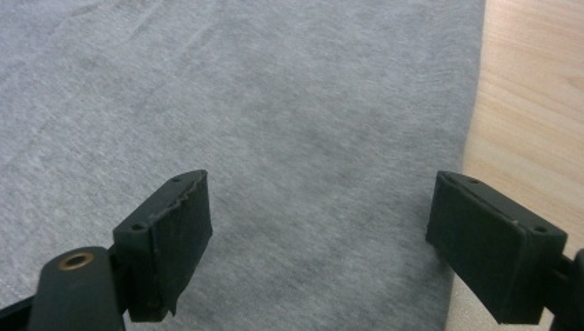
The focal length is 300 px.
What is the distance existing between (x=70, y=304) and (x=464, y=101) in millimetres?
146

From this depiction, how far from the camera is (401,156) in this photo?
0.103 m

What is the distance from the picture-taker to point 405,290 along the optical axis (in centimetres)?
8.4

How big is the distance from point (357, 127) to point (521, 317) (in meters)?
0.072

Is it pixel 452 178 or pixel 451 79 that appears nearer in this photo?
pixel 452 178

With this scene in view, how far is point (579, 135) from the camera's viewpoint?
129 millimetres

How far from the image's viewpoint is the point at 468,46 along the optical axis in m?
0.144

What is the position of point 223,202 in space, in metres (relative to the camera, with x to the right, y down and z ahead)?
(-0.022, 0.012, 0.099)

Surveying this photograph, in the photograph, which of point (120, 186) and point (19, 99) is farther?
point (19, 99)

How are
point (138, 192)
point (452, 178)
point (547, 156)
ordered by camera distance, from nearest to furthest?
point (452, 178) < point (138, 192) < point (547, 156)

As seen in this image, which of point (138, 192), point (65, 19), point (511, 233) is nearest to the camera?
point (511, 233)

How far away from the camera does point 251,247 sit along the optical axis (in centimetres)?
9.1

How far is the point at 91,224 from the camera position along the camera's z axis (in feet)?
0.322

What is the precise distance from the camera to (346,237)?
9.1cm

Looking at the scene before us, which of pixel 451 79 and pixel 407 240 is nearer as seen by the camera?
pixel 407 240

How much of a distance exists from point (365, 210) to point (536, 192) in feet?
0.259

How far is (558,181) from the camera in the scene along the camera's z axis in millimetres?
121

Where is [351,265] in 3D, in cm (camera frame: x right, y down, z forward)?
(1.8, 2.9, 8.7)

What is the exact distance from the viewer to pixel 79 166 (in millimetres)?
126

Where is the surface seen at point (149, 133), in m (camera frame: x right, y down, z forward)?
(-0.063, -0.014, 0.132)

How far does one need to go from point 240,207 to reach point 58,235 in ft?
0.227

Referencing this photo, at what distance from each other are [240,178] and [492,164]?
10.5 cm

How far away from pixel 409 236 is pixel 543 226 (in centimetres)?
3.5
